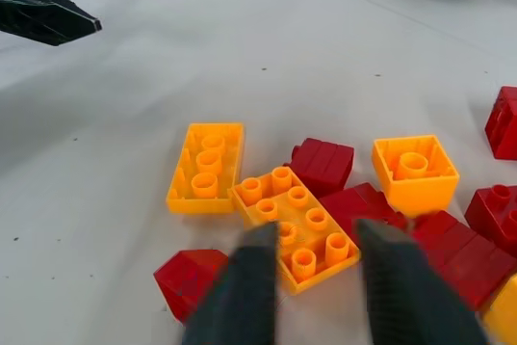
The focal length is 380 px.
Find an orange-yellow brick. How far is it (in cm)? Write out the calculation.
Location: (415, 170)
Endpoints: (407, 136), (426, 212)
Size in pixels = √((426 − 407)² + (212 − 136)²) = 78 px
Physical size ≈ 3.9 cm
Distance from the camera = focal length × physical size ÷ size in pixels = 380 × 3.9 ÷ 78 = 19.0 cm
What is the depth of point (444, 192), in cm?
17.9
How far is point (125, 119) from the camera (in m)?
0.24
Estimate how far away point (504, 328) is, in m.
0.15
